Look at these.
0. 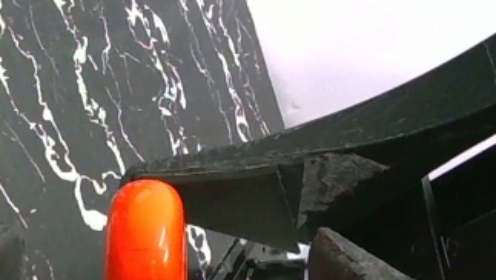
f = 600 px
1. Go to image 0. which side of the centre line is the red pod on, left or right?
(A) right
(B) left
B
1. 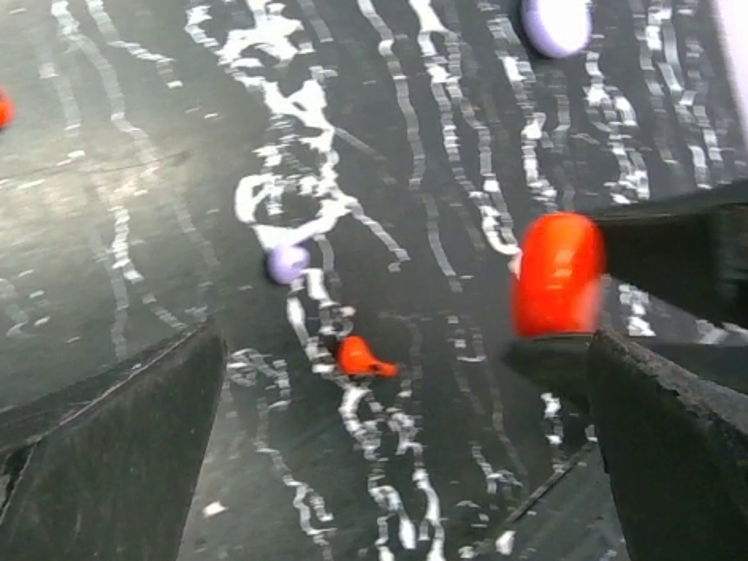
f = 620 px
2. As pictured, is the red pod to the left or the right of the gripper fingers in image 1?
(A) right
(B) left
A
